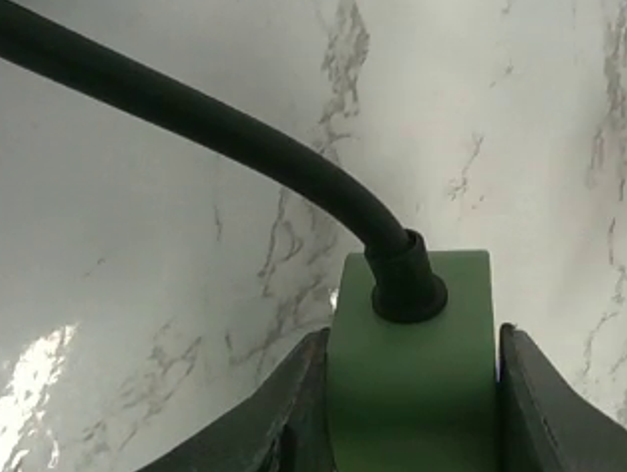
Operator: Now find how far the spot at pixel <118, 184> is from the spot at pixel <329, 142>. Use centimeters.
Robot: 4.8 cm
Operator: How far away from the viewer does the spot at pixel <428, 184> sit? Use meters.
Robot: 0.198 m
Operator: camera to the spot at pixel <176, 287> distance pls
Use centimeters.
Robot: 17.0 cm
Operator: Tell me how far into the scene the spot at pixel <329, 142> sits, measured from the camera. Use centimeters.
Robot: 17.9 cm
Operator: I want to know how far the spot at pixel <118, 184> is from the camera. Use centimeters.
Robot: 15.7 cm
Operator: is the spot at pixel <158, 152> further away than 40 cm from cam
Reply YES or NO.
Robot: NO
